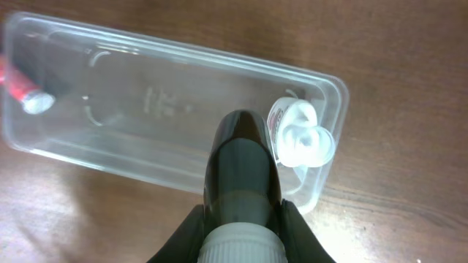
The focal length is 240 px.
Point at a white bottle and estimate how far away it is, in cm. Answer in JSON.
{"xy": [303, 141], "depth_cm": 20.6}
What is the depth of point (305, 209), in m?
0.331
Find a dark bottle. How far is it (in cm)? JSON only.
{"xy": [243, 191], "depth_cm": 8.9}
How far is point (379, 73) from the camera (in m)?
0.294
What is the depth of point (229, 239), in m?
0.071
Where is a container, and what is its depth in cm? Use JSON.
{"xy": [145, 90], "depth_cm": 32.0}
